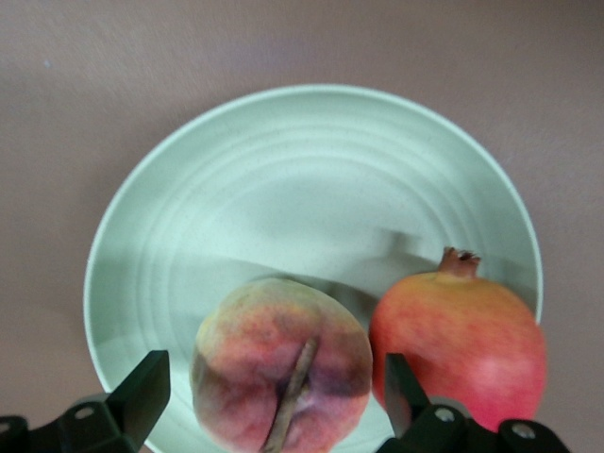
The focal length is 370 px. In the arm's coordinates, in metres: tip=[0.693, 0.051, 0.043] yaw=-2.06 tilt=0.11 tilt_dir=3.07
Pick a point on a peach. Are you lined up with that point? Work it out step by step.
Peach: at (280, 377)
Where the gripper would land: (280, 360)
Error right in the picture ≈ 0.000 m
Error up in the picture ≈ 0.007 m (measured parallel to the ground, though from here the point appears below the landing spot)
Picture right, in the arm's axes = (cos(yaw), sin(yaw)) = (cos(-2.06), sin(-2.06)) = (-0.470, -0.883)
Picture up, in the arm's axes = (-sin(yaw), cos(yaw)) = (0.883, -0.470)
Move = error right × picture right + error up × picture up = 0.000 × (-0.470, -0.883) + 0.007 × (0.883, -0.470) = (0.006, -0.003) m
New position = tip + move = (0.693, 0.051) + (0.006, -0.003) = (0.699, 0.048) m
Length of the move = √(0.006² + (-0.003)²) = 0.007 m
Lined up (within 0.02 m)? 0.007 < 0.02, so yes
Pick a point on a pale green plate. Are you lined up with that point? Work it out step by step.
Pale green plate: at (282, 160)
Where the gripper would land: (280, 360)
Error right in the picture ≈ 0.002 m
Error up in the picture ≈ 0.087 m
Picture right, in the arm's axes = (cos(yaw), sin(yaw)) = (cos(-2.06), sin(-2.06)) = (-0.470, -0.883)
Picture up, in the arm's axes = (-sin(yaw), cos(yaw)) = (0.883, -0.470)
Move = error right × picture right + error up × picture up = 0.002 × (-0.470, -0.883) + 0.087 × (0.883, -0.470) = (0.076, -0.043) m
New position = tip + move = (0.693, 0.051) + (0.076, -0.043) = (0.769, 0.008) m
Length of the move = √(0.076² + (-0.043)²) = 0.087 m
Lined up (within 0.02 m)? 0.087 ≥ 0.02, so no
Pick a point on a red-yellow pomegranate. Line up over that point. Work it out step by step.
Red-yellow pomegranate: at (462, 343)
Where the gripper would land: (280, 360)
Error right in the picture ≈ 0.072 m
Error up in the picture ≈ 0.017 m
Picture right, in the arm's axes = (cos(yaw), sin(yaw)) = (cos(-2.06), sin(-2.06)) = (-0.470, -0.883)
Picture up, in the arm's axes = (-sin(yaw), cos(yaw)) = (0.883, -0.470)
Move = error right × picture right + error up × picture up = 0.072 × (-0.470, -0.883) + 0.017 × (0.883, -0.470) = (-0.019, -0.072) m
New position = tip + move = (0.693, 0.051) + (-0.019, -0.072) = (0.674, -0.021) m
Length of the move = √((-0.019)² + (-0.072)²) = 0.074 m
Lined up before moving (within 0.02 m)? 0.074 ≥ 0.02, so no
